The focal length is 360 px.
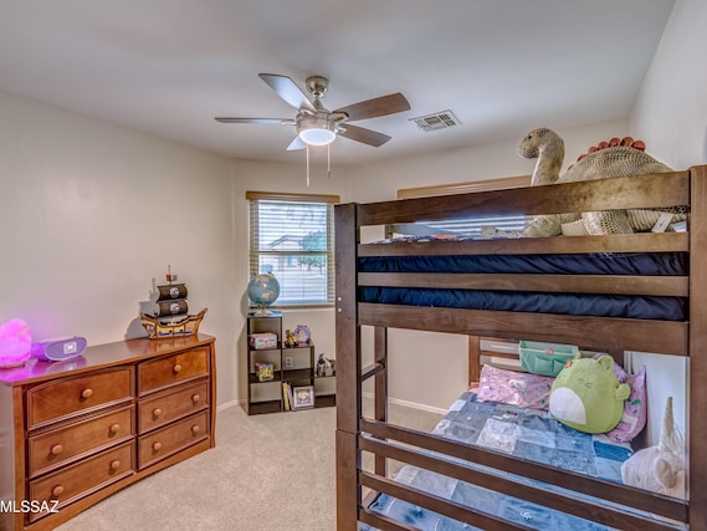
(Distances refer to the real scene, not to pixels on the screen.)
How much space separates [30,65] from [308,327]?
290 centimetres

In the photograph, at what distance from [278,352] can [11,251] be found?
2240 mm

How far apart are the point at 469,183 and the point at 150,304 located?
3008mm

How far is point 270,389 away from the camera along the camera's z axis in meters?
3.75

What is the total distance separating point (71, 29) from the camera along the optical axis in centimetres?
160

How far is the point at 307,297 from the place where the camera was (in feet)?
12.8

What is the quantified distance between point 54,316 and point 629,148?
10.7 ft

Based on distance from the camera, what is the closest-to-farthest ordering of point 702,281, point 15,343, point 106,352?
point 702,281, point 15,343, point 106,352

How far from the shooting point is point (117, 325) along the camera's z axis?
277 centimetres

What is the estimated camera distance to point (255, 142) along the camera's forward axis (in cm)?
314

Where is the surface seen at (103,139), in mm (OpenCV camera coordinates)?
(-1896, -950, 2674)

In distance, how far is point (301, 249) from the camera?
12.7 ft

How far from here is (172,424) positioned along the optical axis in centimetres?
253

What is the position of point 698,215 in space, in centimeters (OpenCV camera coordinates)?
(78, -11, 82)

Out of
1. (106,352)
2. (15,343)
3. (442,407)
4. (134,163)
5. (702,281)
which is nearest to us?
(702,281)

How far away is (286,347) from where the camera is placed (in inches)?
140

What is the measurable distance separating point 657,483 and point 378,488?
1.09m

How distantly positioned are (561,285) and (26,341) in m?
2.78

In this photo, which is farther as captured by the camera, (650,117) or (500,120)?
(500,120)

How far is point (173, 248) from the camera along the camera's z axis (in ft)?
10.4

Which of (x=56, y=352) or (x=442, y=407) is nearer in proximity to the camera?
(x=56, y=352)

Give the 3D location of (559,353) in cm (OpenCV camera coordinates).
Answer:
(156, 67, 274)

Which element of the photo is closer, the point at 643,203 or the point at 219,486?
the point at 643,203
